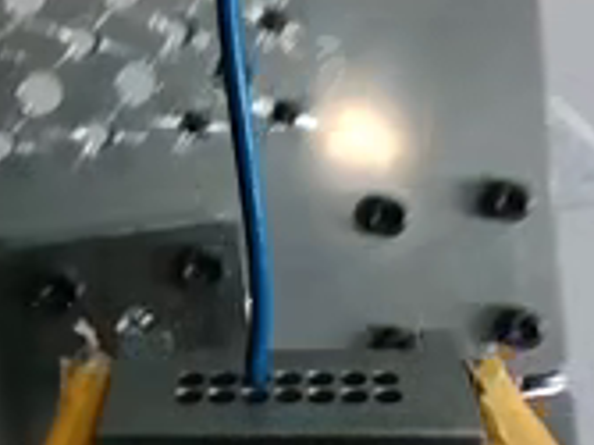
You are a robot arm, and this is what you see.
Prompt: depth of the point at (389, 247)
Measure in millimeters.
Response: around 240 mm

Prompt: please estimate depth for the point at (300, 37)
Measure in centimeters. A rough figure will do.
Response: around 23 cm

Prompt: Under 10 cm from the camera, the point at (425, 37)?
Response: nope

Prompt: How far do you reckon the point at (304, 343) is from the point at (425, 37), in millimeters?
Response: around 73 mm

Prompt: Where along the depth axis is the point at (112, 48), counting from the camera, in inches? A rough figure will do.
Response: around 9 in

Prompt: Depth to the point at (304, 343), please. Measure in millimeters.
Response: around 237 mm

